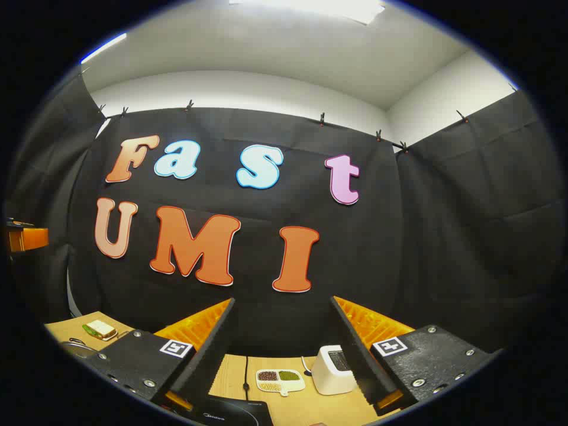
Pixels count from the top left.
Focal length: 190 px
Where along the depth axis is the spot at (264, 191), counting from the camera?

The spot at (264, 191) sits about 76.2 centimetres away.

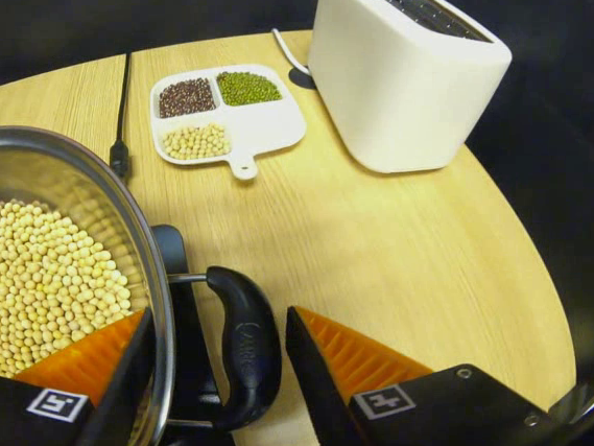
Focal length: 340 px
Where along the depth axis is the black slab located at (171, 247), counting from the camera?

The black slab located at (171, 247) sits about 23.6 centimetres away.

